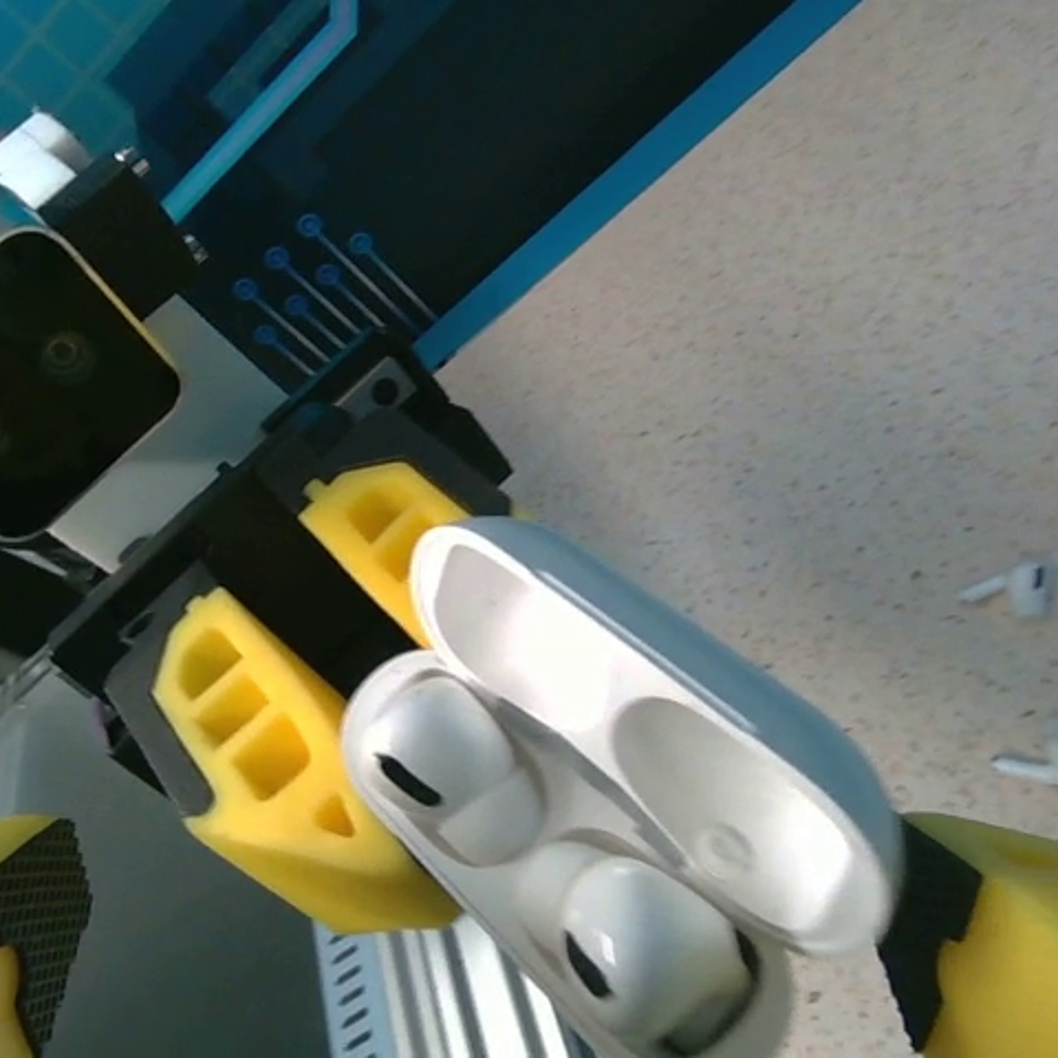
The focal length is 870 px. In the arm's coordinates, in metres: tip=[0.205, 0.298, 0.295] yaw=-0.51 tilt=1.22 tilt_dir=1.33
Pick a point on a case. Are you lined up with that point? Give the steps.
Case: at (776, 973)
Where the gripper would land if it went straight down: (477, 860)
Offset right in the image ~ 0.026 m
Offset up in the image ~ -0.013 m
Image right, in the arm's axes = (cos(yaw), sin(yaw)) = (cos(-0.51), sin(-0.51)) = (0.873, -0.488)
Image up, in the arm's axes = (-sin(yaw), cos(yaw)) = (0.488, 0.873)
Move = offset right * image right + offset up * image up = 0.026 * (0.873, -0.488) + (-0.013) * (0.488, 0.873) = (0.016, -0.024) m
Target = tip + move = (0.205, 0.298) + (0.016, -0.024) = (0.221, 0.274) m
Length of the move = sqrt(0.016**2 + (-0.024)**2) = 0.029 m
Lined up (within 0.02 m)? 0.029 >= 0.02, so no
